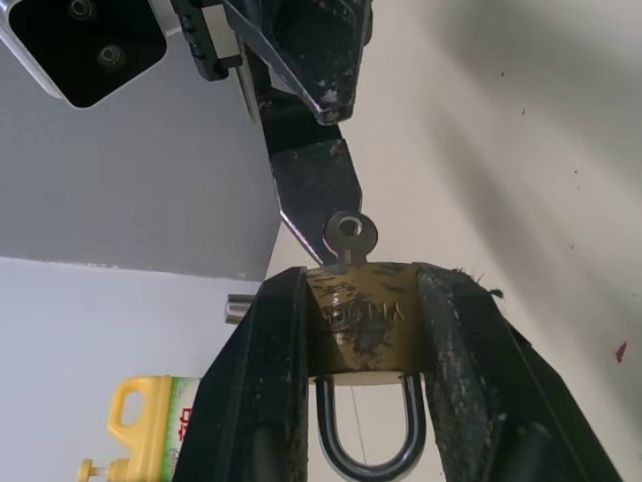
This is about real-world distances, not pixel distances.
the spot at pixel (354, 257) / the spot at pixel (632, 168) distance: 9.2 centimetres
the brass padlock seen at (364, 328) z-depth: 8.8 centimetres
